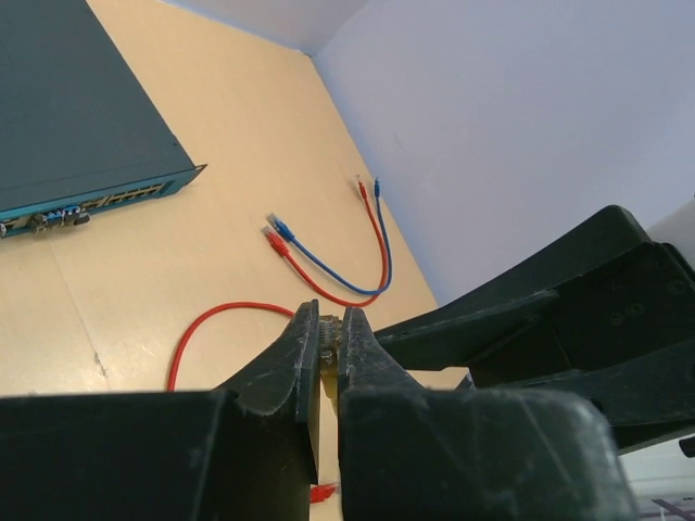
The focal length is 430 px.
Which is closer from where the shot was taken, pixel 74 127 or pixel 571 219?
pixel 74 127

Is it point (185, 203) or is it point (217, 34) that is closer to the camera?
point (185, 203)

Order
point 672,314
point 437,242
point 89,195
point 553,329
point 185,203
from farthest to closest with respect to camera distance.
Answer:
point 437,242 > point 185,203 > point 89,195 > point 553,329 > point 672,314

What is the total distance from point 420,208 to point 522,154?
0.20 m

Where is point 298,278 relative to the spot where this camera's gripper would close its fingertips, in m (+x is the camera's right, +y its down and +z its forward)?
(-0.062, -0.001, 0.401)

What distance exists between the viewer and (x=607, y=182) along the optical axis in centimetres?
65.6

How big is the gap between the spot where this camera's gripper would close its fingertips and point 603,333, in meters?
0.10

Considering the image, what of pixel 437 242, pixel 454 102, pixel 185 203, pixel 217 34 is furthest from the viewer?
pixel 437 242

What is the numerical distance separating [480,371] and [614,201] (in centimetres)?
60.2

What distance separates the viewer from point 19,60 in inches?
13.41

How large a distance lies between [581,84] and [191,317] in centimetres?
65.5

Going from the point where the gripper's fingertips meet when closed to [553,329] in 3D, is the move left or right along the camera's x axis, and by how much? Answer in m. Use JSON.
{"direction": "right", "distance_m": 0.085}

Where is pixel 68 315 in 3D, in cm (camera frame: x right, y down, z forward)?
(-22.1, 3.8, 33.0)

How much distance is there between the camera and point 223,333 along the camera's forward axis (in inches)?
16.94

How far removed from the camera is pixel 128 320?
36.4cm

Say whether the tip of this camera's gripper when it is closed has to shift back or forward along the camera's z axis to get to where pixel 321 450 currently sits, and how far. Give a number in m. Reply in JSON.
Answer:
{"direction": "back", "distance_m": 0.033}

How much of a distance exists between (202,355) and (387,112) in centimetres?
60.4

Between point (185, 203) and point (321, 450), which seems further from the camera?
point (185, 203)

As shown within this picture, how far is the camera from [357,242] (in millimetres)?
697

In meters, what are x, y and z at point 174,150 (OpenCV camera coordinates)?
(-0.178, -0.117, 0.426)

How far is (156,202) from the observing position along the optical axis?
43.6 cm

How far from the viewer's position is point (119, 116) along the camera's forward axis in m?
0.39

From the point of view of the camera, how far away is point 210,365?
1.324ft

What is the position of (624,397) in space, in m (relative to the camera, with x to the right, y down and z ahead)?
(0.087, 0.042, 0.133)

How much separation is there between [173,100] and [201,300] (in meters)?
0.26

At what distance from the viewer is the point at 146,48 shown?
520mm
